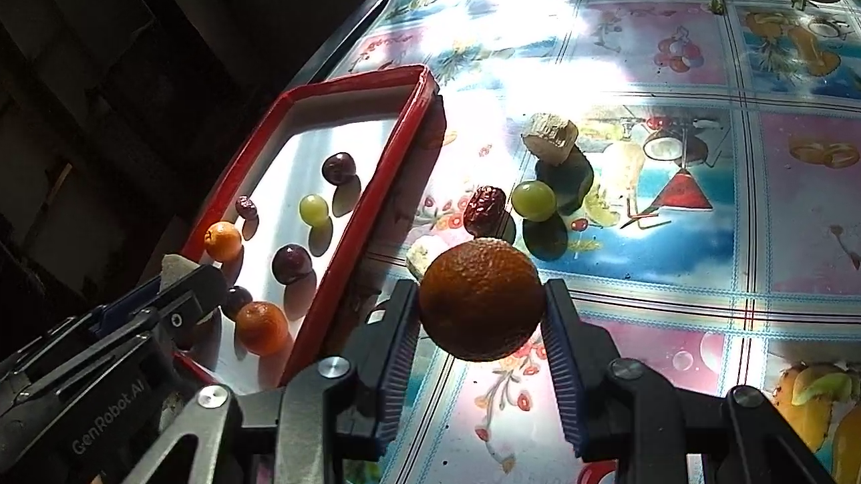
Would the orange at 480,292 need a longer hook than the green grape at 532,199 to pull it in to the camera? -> no
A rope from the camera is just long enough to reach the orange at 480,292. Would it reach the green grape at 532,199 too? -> no
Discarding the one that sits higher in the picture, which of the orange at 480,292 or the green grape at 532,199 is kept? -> the orange
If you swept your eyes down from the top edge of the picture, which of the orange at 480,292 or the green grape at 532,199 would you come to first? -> the green grape
